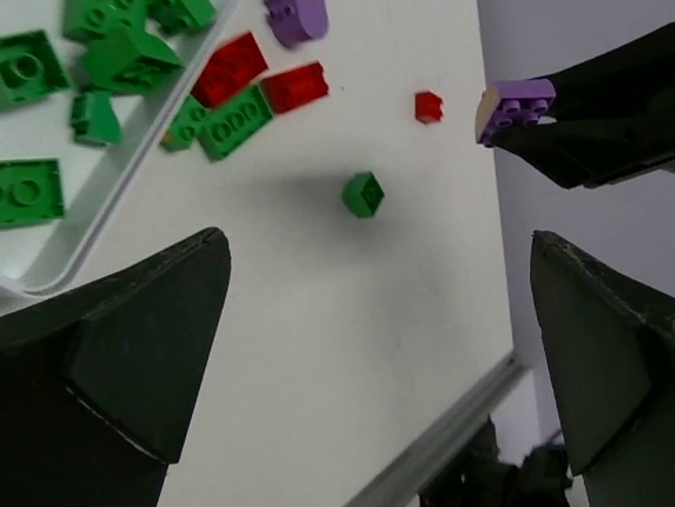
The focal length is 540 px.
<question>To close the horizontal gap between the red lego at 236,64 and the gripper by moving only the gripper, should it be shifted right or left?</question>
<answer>left</answer>
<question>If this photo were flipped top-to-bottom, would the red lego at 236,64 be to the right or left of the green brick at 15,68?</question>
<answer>right</answer>
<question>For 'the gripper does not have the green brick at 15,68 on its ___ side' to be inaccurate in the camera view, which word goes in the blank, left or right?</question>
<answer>left</answer>
